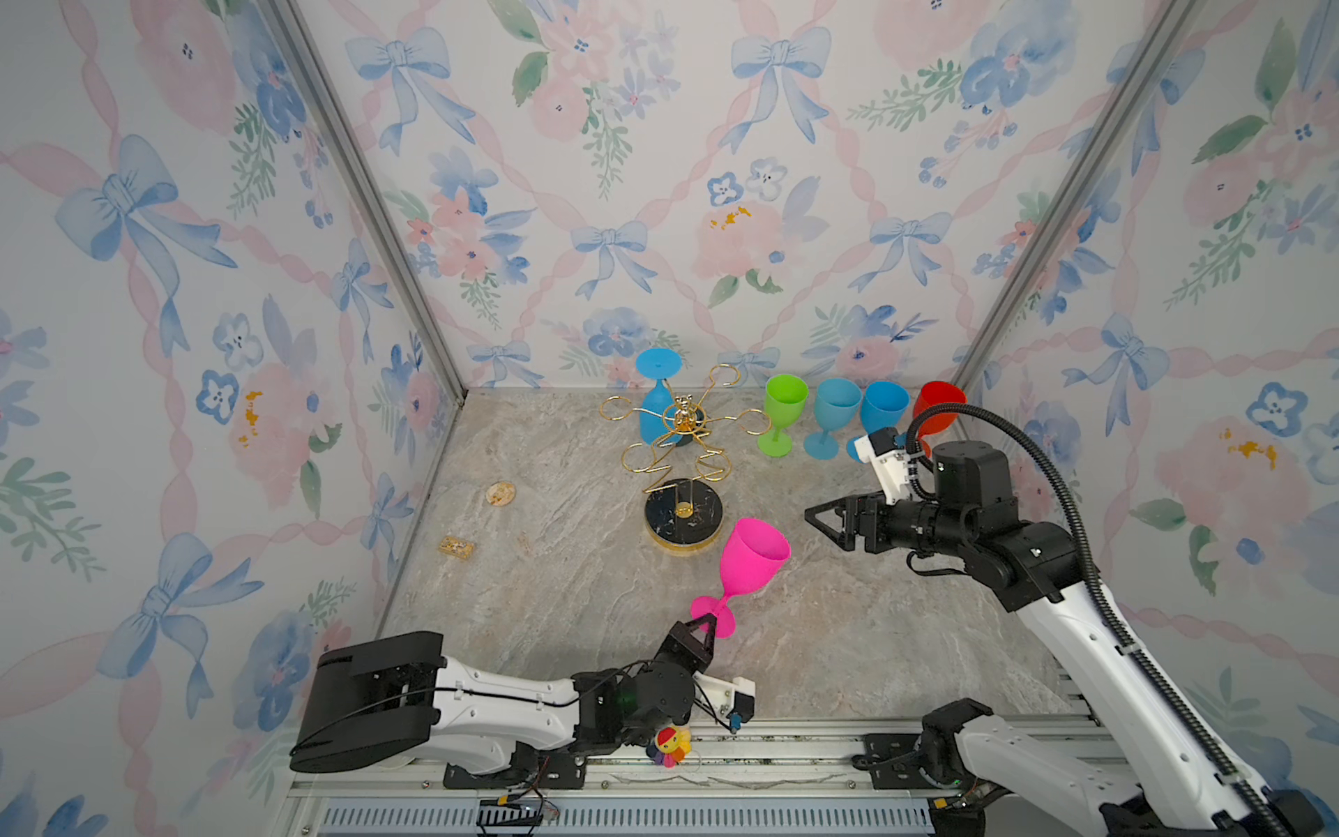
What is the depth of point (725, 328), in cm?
114.2
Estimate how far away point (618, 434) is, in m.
1.16
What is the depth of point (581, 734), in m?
0.57
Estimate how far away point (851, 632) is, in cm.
88.4
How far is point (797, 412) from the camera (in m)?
1.02
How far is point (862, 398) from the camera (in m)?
1.00
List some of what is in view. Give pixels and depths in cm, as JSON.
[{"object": "green wine glass", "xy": [786, 397], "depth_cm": 100.6}, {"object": "gold wire glass rack", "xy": [678, 466], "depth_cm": 109.9}, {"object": "round cracker piece", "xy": [499, 494], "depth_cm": 104.5}, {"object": "square cracker piece", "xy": [464, 549], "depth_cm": 95.9}]
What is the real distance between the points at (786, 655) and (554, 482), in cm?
55.6
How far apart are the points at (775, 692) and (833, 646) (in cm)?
12.6
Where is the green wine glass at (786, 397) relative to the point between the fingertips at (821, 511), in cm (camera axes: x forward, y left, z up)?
30.3, -1.6, 18.3
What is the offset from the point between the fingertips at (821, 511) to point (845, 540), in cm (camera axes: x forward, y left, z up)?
-9.0, -0.4, -2.3
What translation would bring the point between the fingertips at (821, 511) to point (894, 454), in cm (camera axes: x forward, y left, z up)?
-8.2, -6.5, 7.9
